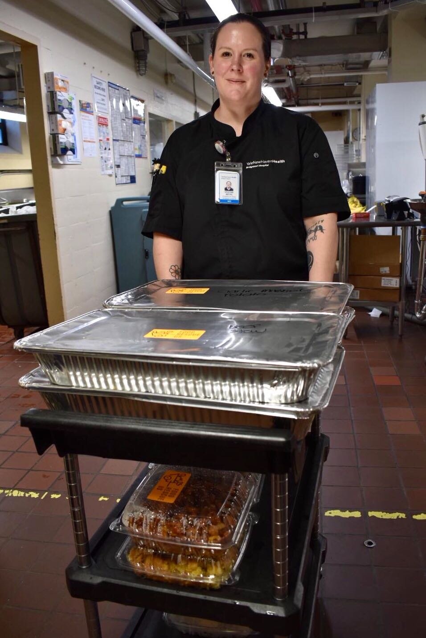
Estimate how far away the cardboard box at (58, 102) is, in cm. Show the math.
Endpoints: (46, 102), (73, 102)
Real span ≈ 19.7 cm
Span in pixels = 73 − 46 = 27 px
Focal length ≈ 530 px
Depth = focal length × real span / span in pixels = 530 × 19.7 / 27 = 386.7 cm
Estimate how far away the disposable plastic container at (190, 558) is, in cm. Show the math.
Endpoints: (116, 561), (249, 537)
Real span ≈ 23.7 cm
Span in pixels = √((249 − 116)² + (561 − 537)²) = 135 px
Depth = focal length × real span / span in pixels = 530 × 23.7 / 135 = 93.0 cm
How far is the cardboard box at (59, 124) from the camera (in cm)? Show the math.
Endpoints: (48, 124), (73, 124)
Real span ≈ 18.1 cm
Span in pixels = 73 − 48 = 25 px
Depth = focal length × real span / span in pixels = 530 × 18.1 / 25 = 383.7 cm
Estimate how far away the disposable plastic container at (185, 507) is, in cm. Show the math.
Endpoints: (110, 527), (261, 477)
Real span ≈ 29.7 cm
Span in pixels = √((261 − 110)² + (527 − 477)²) = 159 px
Depth = focal length × real span / span in pixels = 530 × 29.7 / 159 = 99.0 cm
